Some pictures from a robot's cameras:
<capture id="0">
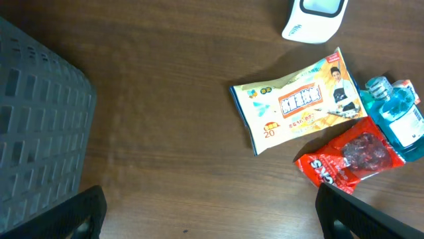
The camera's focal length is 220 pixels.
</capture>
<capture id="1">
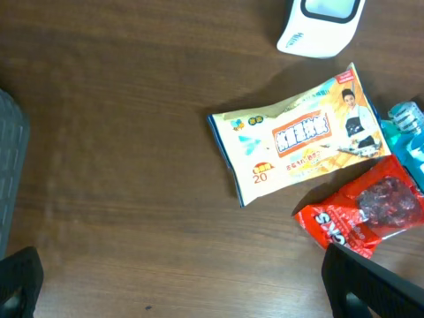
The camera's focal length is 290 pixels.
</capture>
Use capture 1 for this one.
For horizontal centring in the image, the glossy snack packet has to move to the left.
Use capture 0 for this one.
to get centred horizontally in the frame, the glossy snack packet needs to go left.
